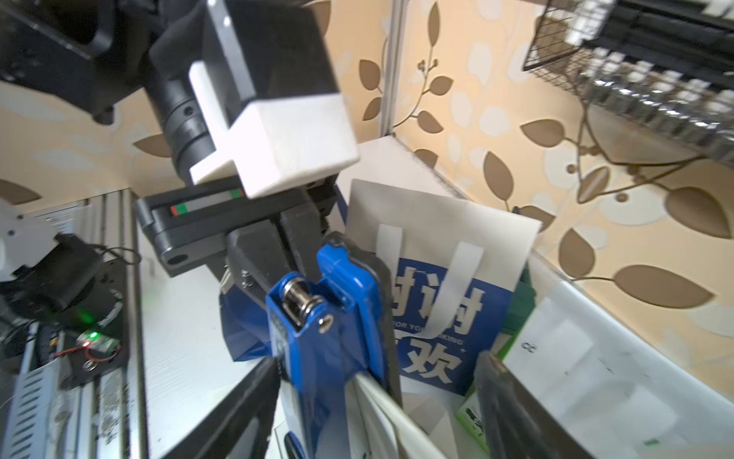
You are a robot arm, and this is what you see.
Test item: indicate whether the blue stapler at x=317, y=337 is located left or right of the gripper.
left
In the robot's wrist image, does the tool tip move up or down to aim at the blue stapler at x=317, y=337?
up
